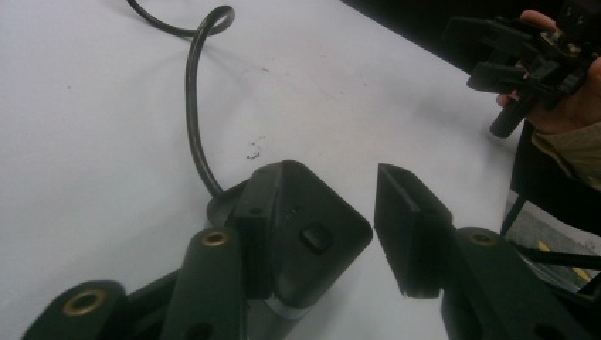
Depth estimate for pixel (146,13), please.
Relative to the camera, pixel (146,13) sits at a depth of 30.6 cm.
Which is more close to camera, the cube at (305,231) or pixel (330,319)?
Of the cube at (305,231) and pixel (330,319), nearest the camera position is the cube at (305,231).
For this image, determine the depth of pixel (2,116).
The depth of pixel (2,116) is 19.0 cm.
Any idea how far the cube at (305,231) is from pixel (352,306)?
distance from the cube at (305,231) to pixel (352,306) is roughly 7.9 cm
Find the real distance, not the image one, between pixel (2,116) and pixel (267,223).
The distance separating pixel (2,116) and pixel (267,223) is roughly 21.6 cm.
